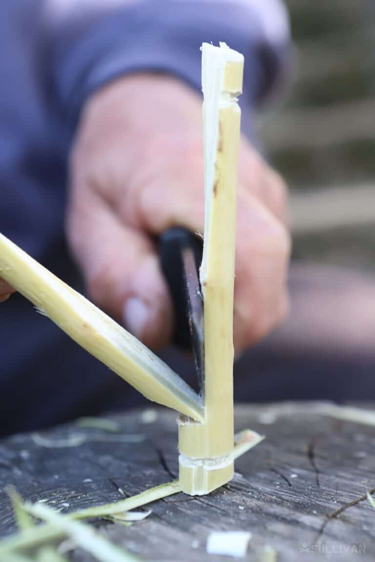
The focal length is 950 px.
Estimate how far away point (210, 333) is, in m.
0.288
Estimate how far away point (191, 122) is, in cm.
47.8
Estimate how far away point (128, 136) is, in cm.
47.8
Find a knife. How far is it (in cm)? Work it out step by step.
Location: (185, 291)
Opposite edges: (175, 228), (202, 394)
Span in the image = √((202 - 175)² + (394 - 228)²) = 168 px
Physical span ≈ 6.5 cm
Distance from the camera = focal length · physical span / span in the image = 950 · 6.5 / 168 = 36.8 cm
